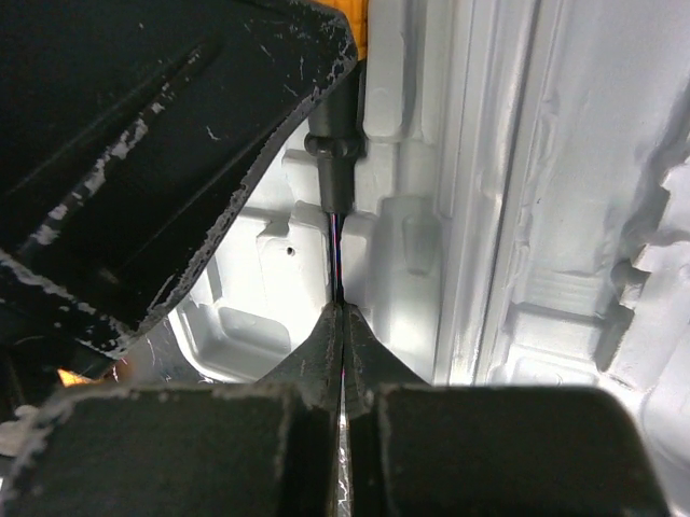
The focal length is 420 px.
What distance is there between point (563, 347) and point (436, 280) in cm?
4.5

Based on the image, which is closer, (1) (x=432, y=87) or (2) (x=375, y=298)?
(1) (x=432, y=87)

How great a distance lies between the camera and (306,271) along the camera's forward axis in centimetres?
14.3

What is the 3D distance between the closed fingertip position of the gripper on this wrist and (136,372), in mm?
194

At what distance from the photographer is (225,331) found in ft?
0.646

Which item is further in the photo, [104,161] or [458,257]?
[458,257]

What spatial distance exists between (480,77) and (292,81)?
1.57 inches

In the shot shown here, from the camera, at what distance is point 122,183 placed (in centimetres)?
7.0

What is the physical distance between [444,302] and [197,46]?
88 millimetres

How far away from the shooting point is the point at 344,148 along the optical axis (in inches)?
4.45

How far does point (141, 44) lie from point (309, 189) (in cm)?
7.1

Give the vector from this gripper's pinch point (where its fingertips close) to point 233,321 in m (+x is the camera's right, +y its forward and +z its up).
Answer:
(-0.051, 0.043, -0.007)

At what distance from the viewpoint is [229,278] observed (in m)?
0.172

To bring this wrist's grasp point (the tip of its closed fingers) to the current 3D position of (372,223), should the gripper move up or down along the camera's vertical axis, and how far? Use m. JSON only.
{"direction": "up", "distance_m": 0.031}

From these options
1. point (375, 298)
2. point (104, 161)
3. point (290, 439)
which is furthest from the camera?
point (375, 298)

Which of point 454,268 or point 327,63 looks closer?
point 327,63

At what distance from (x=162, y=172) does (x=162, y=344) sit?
196 millimetres

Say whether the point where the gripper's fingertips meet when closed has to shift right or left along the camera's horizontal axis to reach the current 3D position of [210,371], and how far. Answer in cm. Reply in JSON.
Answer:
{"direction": "left", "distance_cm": 6.1}

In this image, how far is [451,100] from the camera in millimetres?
94

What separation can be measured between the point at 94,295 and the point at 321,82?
0.060 meters

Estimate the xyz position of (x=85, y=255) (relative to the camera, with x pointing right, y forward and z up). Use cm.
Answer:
(-4.3, 6.9, 0.1)

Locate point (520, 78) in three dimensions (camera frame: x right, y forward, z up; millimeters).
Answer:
(36, 88, 39)

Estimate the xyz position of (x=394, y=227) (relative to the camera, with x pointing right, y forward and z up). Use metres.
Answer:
(0.014, 0.129, 0.011)

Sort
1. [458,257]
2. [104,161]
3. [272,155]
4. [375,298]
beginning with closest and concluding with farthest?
1. [104,161]
2. [272,155]
3. [458,257]
4. [375,298]

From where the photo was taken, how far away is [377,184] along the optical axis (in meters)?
0.121

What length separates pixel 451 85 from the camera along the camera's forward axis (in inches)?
3.67

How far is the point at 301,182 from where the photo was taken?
13.3cm
